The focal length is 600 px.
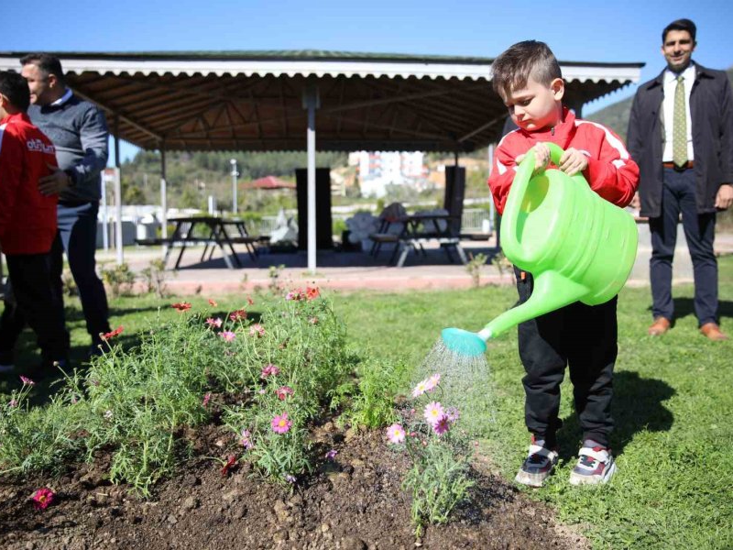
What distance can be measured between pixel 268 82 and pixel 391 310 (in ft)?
17.9

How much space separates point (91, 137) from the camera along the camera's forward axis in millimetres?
3594

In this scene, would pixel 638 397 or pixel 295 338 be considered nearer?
pixel 295 338

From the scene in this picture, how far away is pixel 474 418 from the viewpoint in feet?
8.16

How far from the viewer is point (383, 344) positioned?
4119 mm

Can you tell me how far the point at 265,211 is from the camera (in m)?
45.0

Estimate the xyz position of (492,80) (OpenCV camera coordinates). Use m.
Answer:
(0.41, -0.63, 1.94)

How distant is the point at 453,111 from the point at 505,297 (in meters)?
5.78

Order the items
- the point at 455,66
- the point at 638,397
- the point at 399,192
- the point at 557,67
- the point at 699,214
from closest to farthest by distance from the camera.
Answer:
the point at 557,67
the point at 638,397
the point at 699,214
the point at 455,66
the point at 399,192

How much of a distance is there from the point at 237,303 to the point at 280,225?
12.3 m

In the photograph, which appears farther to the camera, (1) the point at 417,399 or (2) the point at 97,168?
(2) the point at 97,168

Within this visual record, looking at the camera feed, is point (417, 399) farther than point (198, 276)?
No

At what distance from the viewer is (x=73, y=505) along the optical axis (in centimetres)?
180

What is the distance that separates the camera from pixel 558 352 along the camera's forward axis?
2104 millimetres

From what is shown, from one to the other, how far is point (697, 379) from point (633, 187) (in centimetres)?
188

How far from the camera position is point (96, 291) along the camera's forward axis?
3.66 metres

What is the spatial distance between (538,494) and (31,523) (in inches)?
62.4

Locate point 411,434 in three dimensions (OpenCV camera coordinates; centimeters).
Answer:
(15, 53, 197)

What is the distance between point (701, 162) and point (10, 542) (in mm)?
4304

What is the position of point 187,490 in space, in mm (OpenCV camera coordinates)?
(-582, 701, 1934)

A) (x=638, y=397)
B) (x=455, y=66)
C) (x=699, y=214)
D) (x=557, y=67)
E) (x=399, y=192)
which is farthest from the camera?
(x=399, y=192)

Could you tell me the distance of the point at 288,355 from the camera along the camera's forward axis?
243 cm

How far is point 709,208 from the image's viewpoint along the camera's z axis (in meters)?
4.04
